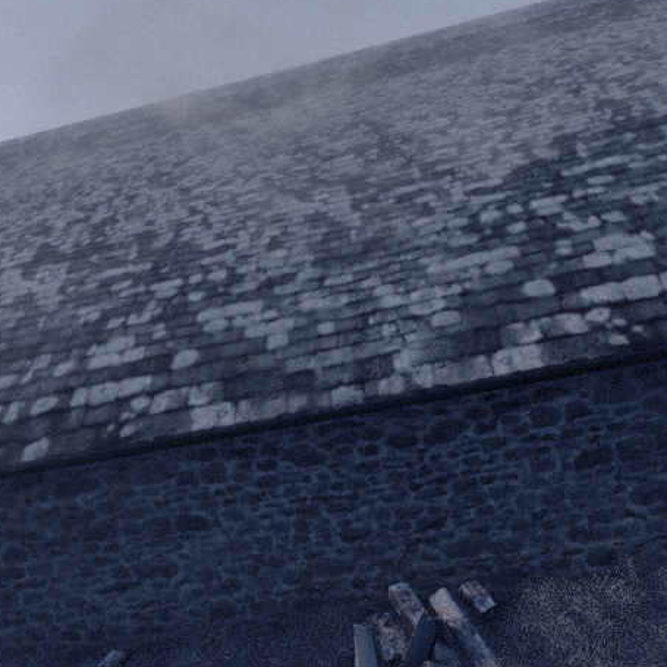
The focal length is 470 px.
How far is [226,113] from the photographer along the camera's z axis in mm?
10905

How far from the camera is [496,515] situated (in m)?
5.27

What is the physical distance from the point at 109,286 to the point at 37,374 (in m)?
1.62

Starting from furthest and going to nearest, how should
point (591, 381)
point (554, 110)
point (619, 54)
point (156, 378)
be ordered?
point (619, 54)
point (554, 110)
point (156, 378)
point (591, 381)

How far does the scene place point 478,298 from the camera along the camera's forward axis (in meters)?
5.48

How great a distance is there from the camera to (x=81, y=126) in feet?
39.2

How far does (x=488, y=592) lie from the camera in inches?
214

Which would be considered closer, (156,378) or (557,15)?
(156,378)

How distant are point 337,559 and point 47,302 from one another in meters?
5.87

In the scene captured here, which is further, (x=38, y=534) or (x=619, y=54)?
(x=619, y=54)

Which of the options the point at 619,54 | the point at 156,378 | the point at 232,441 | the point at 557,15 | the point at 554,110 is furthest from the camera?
the point at 557,15

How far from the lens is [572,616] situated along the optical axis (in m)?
4.51

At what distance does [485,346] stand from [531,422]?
38.5 inches

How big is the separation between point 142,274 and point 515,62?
8.09 metres

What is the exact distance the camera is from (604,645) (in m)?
4.46

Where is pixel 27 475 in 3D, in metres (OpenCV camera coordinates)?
(-3.71, 1.73, 6.19)

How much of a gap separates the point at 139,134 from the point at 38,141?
2.84 meters

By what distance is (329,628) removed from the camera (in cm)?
541

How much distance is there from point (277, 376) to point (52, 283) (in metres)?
4.79

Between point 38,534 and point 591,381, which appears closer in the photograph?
point 591,381

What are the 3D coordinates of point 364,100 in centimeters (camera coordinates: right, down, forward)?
(68, -489, 966)

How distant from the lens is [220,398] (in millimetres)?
5672

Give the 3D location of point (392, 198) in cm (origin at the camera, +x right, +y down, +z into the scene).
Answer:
(94, -212, 722)
